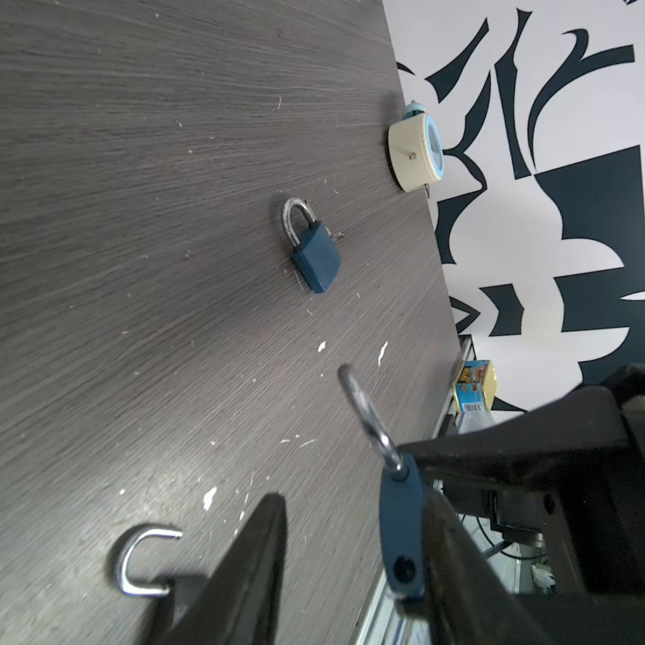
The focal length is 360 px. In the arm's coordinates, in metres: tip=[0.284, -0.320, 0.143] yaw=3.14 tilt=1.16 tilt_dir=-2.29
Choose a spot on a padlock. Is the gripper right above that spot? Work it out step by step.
Padlock: pixel (316, 256)
Going straight down, the gripper lands at: (104, 481)
Error right in the image: about 0.121 m
Error up in the image: about 0.142 m
Image right, in the arm's axes = (cos(yaw), sin(yaw)) = (cos(3.14), sin(3.14)) = (-1.000, 0.002)
Image up, in the arm's axes = (-sin(yaw), cos(yaw)) = (-0.002, -1.000)
Move = error right * image right + error up * image up = 0.121 * (-1.000, 0.002) + 0.142 * (-0.002, -1.000) = (-0.121, -0.142) m
Target = tip + move = (0.284, -0.320) + (-0.121, -0.142) = (0.163, -0.462) m
Distance to move = sqrt((-0.121)^2 + (-0.142)^2) = 0.187 m
Lined up (within 0.02 m)? 0.187 >= 0.02, so no
